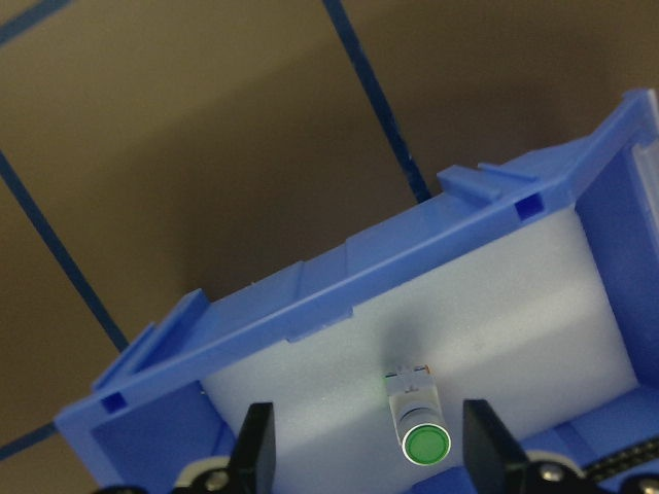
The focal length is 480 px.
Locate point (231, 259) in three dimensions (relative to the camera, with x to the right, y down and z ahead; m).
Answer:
(-0.071, 0.009, 0.329)

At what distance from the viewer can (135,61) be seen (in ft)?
0.987

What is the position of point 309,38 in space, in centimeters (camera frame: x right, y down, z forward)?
(-1.5, -12.9, 29.6)

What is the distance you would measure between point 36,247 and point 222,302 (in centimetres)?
13.5

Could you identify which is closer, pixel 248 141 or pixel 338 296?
pixel 338 296

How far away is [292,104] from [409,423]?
0.688ft

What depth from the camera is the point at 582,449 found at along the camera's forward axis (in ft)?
0.980

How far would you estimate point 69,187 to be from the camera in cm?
31.9

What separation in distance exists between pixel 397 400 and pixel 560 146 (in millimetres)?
188

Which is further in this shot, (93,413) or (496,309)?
(496,309)

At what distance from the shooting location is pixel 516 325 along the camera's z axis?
0.312 metres

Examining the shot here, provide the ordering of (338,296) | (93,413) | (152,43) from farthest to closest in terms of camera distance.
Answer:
(152,43) > (93,413) > (338,296)

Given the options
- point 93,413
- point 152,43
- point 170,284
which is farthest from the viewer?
point 170,284

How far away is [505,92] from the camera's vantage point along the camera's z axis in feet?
0.989

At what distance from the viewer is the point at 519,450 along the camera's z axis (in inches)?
4.75

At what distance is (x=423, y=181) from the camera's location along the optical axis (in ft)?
1.030

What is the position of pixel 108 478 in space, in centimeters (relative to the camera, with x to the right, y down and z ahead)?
(-9.8, 10.1, 20.6)

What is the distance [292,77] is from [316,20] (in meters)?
0.037

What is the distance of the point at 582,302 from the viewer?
30.7cm

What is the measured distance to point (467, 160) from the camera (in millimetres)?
311

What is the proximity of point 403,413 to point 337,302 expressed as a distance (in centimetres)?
14.7

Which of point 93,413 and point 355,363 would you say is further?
point 355,363

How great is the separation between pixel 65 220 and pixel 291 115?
0.170 metres
